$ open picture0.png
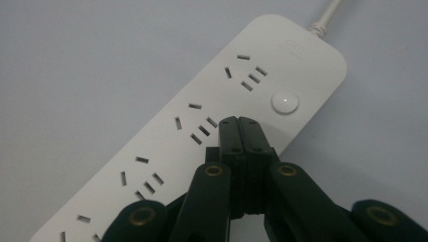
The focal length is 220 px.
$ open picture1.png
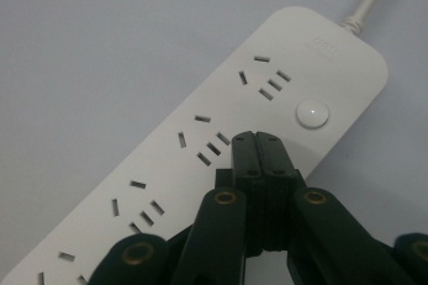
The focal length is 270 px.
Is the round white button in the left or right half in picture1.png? Right
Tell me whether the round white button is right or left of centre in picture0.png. Right
